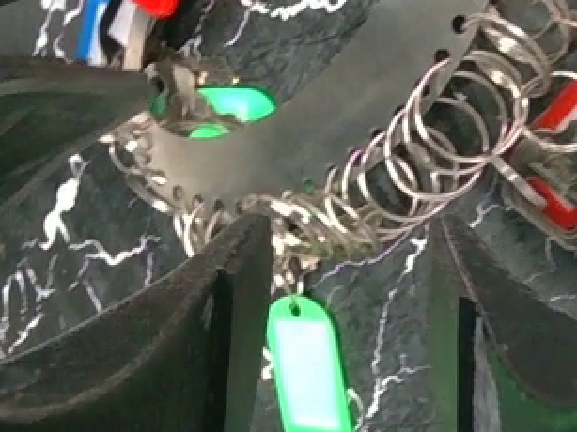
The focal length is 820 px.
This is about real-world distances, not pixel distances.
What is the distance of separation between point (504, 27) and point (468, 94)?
18mm

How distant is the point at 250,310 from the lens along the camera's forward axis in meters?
0.127

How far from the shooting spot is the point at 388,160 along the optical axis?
0.187 meters

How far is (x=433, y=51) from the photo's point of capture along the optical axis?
17.8cm

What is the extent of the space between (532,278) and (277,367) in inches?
3.41

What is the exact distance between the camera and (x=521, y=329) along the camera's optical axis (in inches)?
3.44

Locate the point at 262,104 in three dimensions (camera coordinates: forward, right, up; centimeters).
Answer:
(22.0, -0.6, 3.0)

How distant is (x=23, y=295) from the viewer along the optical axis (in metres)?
0.326

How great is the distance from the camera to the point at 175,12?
0.776 ft

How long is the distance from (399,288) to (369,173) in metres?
0.032

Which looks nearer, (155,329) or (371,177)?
(155,329)

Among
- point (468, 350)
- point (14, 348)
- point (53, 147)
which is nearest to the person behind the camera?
point (468, 350)

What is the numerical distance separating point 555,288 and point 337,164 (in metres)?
0.060

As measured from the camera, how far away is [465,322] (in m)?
0.093

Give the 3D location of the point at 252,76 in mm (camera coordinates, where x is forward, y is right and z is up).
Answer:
(222, -9, 38)

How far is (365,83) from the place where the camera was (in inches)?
7.61

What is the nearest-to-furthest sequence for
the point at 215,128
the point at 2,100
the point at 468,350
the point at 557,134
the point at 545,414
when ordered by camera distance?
the point at 545,414 < the point at 468,350 < the point at 557,134 < the point at 2,100 < the point at 215,128

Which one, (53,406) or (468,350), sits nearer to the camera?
(53,406)

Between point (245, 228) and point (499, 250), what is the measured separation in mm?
73

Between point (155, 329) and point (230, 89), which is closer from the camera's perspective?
point (155, 329)

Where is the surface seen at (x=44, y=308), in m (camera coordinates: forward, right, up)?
(0.318, -0.089, -0.033)

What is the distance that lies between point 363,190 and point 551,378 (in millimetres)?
126

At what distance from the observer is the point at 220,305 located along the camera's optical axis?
0.350ft
